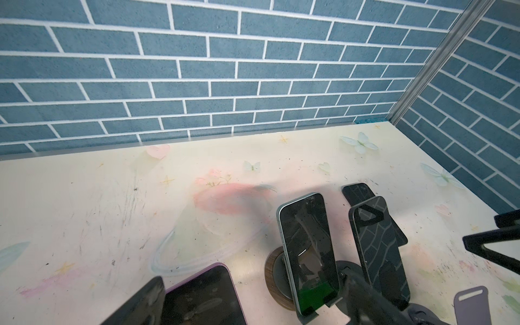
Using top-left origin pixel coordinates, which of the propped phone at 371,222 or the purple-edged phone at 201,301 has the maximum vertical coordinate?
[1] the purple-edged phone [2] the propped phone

[1] the purple-edged phone

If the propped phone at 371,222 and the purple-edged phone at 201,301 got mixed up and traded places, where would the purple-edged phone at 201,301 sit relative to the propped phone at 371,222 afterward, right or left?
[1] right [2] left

[1] right

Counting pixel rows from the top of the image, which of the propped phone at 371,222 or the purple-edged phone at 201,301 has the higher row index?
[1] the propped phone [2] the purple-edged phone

[2] the purple-edged phone

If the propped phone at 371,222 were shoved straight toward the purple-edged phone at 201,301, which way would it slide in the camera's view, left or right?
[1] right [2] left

[2] left

